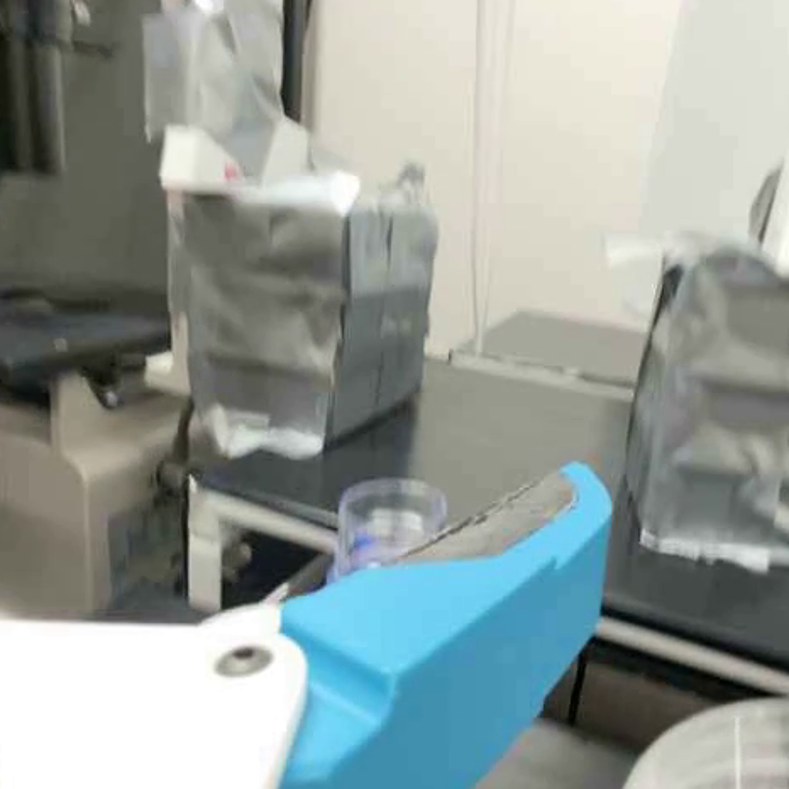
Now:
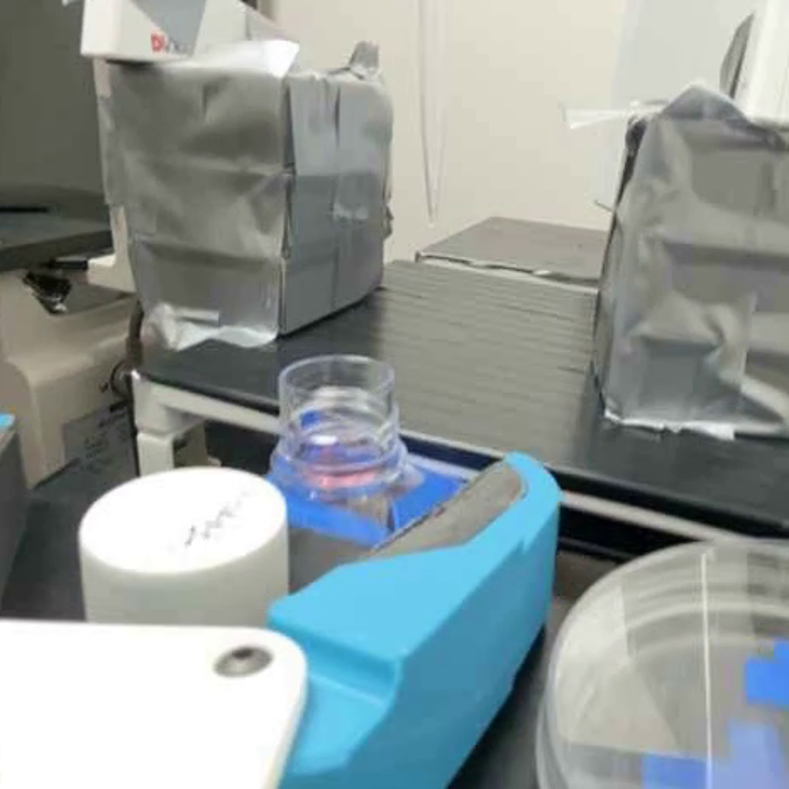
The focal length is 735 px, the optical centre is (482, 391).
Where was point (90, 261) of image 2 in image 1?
[148, 361]
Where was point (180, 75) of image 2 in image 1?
[250, 205]
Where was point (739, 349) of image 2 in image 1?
[772, 481]
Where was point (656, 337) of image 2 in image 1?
[692, 468]
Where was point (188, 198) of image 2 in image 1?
[249, 313]
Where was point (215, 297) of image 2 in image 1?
[267, 403]
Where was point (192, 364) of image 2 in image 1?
[246, 474]
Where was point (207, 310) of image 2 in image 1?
[257, 413]
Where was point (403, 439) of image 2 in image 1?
hidden
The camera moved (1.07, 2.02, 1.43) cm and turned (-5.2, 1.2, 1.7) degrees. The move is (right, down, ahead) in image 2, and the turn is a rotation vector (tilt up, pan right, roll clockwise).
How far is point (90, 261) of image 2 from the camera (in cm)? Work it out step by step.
Match in image 1: (148, 361)
Lens distortion: small
Without the rotation = (148, 361) rotated by (5.2, -1.2, -1.7) degrees = (125, 303)
Parallax in y = 303 - 261 = 42 px
Pixels from centre = 303 - 391 = -88 px
Depth = (focal length · move down - pixels from centre · move ahead) / parallax = (735 · 2.02 - (-88) · 1.43) / 42 = (1484.7 - (-125.84)) / 42 = 1610.54 / 42 = 38.3 cm
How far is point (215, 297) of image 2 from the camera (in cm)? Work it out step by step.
Match in image 1: (267, 403)
Lens distortion: small
Without the rotation = (267, 403) rotated by (5.2, -1.2, -1.7) degrees = (249, 343)
Parallax in y = 343 - 297 = 46 px
Pixels from centre = 343 - 391 = -48 px
Depth = (focal length · move down - pixels from centre · move ahead) / parallax = (735 · 2.02 - (-48) · 1.43) / 46 = (1484.7 - (-68.64)) / 46 = 1553.34 / 46 = 33.8 cm
